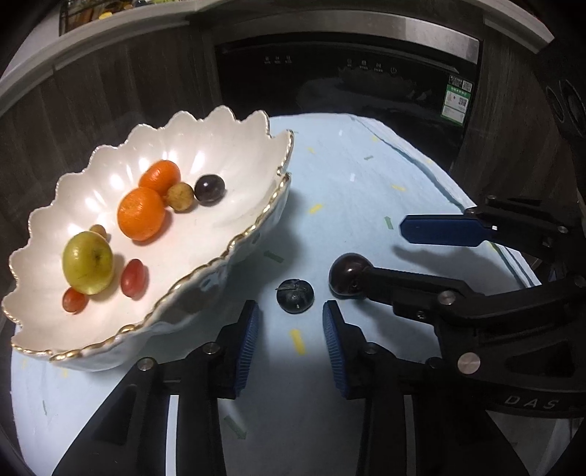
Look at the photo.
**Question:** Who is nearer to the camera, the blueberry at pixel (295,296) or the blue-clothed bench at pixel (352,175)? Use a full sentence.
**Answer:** For the blueberry at pixel (295,296) versus the blue-clothed bench at pixel (352,175), closer to the camera is the blueberry.

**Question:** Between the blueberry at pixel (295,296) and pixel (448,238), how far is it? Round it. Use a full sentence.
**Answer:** The estimated distance from the blueberry at pixel (295,296) to pixel (448,238) is 0.10 meters.

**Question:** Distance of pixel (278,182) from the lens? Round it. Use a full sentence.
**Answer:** The estimated depth of pixel (278,182) from the camera is 0.11 meters.

